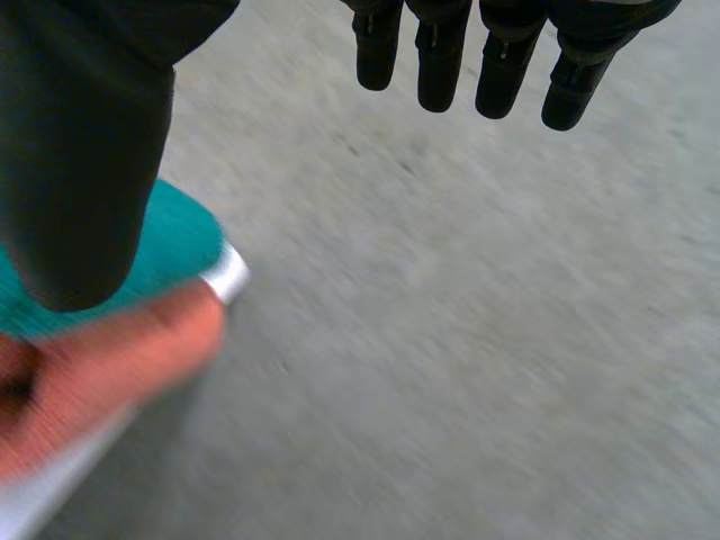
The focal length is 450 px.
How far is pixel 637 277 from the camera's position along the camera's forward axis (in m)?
0.63

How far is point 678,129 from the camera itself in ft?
1.89

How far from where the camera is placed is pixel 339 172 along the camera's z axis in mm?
590

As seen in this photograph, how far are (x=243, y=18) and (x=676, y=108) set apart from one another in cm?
56.4

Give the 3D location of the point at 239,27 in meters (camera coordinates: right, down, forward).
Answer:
(-0.145, -0.296, 0.545)

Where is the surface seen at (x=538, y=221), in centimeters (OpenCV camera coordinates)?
(25.0, -6.2, 60.6)

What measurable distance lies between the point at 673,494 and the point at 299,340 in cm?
66.0

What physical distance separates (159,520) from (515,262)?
71.2cm

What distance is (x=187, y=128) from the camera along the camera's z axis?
0.57 meters

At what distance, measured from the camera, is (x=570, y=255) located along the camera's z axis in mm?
618

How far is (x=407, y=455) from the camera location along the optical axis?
700mm

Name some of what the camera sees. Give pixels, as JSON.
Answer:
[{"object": "green cloth", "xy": [174, 242]}]

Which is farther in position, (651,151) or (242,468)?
(242,468)

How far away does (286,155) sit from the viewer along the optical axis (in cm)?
58.4

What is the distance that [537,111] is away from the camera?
22.44 inches

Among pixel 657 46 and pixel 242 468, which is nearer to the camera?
pixel 657 46

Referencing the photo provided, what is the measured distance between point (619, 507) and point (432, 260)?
0.53m
